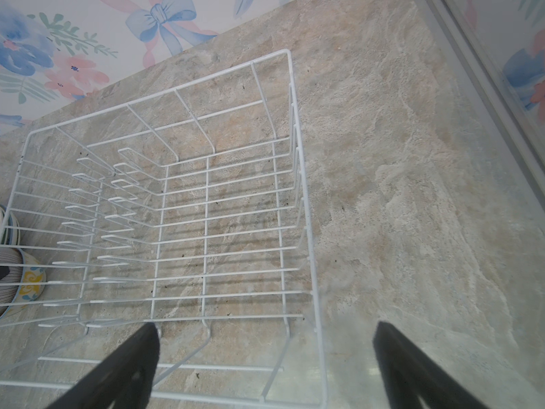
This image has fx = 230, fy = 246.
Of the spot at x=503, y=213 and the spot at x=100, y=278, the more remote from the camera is the spot at x=100, y=278.
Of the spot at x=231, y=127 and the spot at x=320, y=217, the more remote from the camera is the spot at x=231, y=127.
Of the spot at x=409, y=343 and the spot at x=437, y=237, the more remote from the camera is the spot at x=437, y=237.
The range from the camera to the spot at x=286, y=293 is thirty-one centimetres.
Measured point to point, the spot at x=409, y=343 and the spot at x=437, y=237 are twenty-five centimetres apart.
